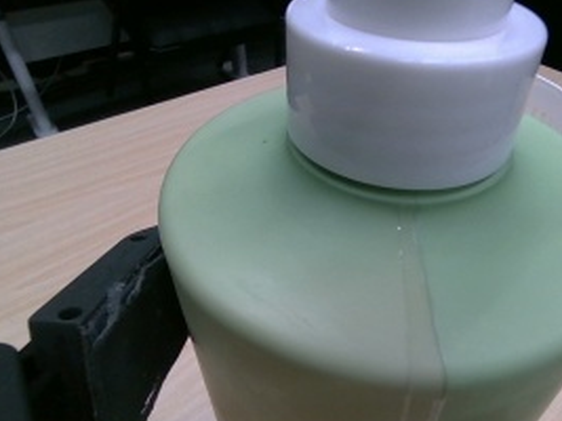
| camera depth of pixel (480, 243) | 2.4 inches |
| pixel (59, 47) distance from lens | 62.5 inches |
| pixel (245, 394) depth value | 2.6 inches |
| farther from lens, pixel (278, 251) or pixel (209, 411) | pixel (209, 411) |
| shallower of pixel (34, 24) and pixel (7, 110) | pixel (34, 24) |
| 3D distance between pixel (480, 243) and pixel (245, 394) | 1.6 inches |
